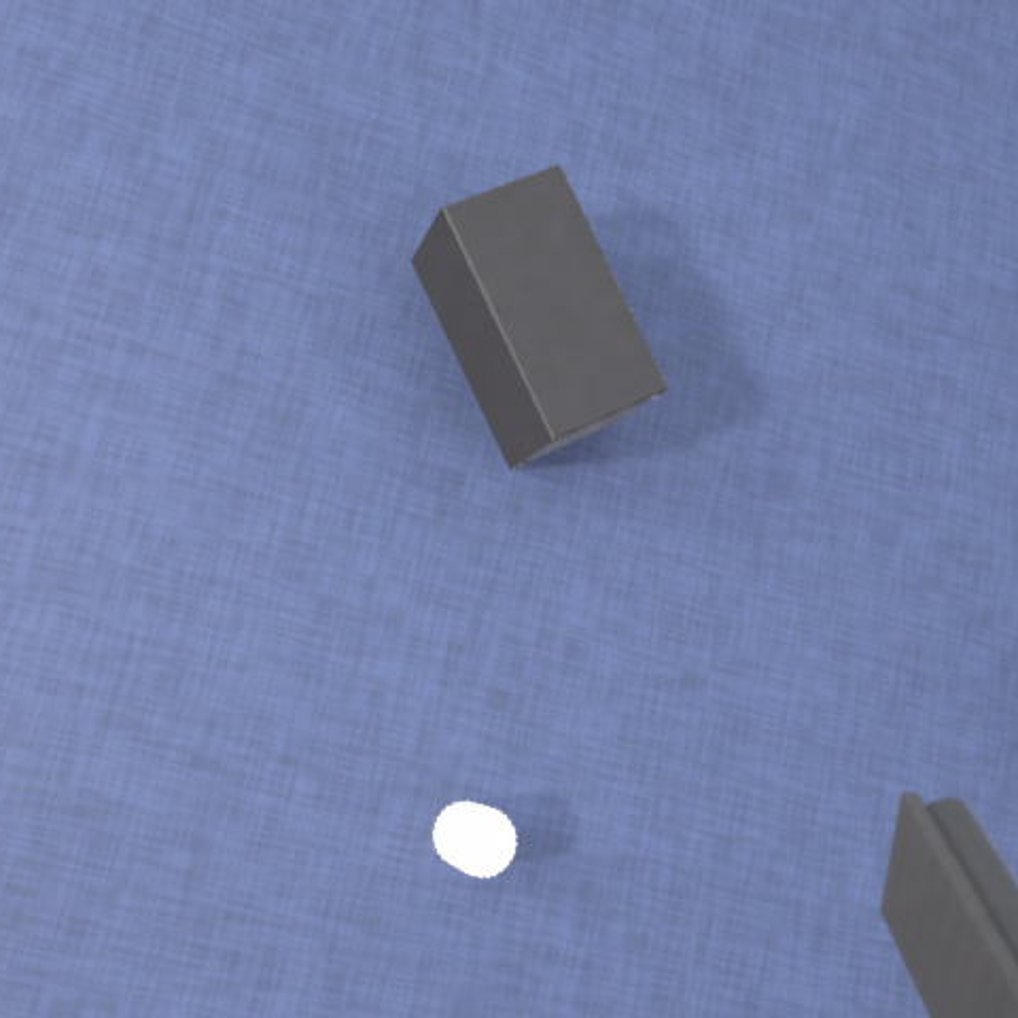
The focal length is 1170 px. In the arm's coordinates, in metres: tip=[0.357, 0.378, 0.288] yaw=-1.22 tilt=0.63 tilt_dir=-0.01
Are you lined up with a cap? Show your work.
Cap: at (474, 838)
Where the gripper would land if it went straight down: (216, 754)
Offset right in the image ≈ 0.066 m
Offset up in the image ≈ -0.022 m
Image right, in the arm's axes = (cos(yaw), sin(yaw)) = (cos(-1.22), sin(-1.22)) = (0.344, -0.939)
Image up, in the arm's axes = (-sin(yaw), cos(yaw)) = (0.939, 0.344)
Move = offset right × image right + offset up × image up = 0.066 × (0.344, -0.939) + (-0.022) × (0.939, 0.344) = (0.002, -0.070) m
New position = tip + move = (0.357, 0.378) + (0.002, -0.070) = (0.359, 0.308) m
Distance to move = √(0.002² + (-0.070)²) = 0.070 m
Lined up (within 0.02 m)? 0.070 ≥ 0.02, so no
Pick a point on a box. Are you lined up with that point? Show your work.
Box: at (535, 314)
Where the gripper would land if it went straight down: (216, 754)
Offset right in the image ≈ 0.080 m
Offset up in the image ≈ 0.117 m
Image right, in the arm's axes = (cos(yaw), sin(yaw)) = (cos(-1.22), sin(-1.22)) = (0.344, -0.939)
Image up, in the arm's axes = (-sin(yaw), cos(yaw)) = (0.939, 0.344)
Move = offset right × image right + offset up × image up = 0.080 × (0.344, -0.939) + 0.117 × (0.939, 0.344) = (0.137, -0.035) m
New position = tip + move = (0.357, 0.378) + (0.137, -0.035) = (0.494, 0.343) m
Distance to move = √(0.137² + (-0.035)²) = 0.141 m
Lined up (within 0.02 m)? 0.141 ≥ 0.02, so no
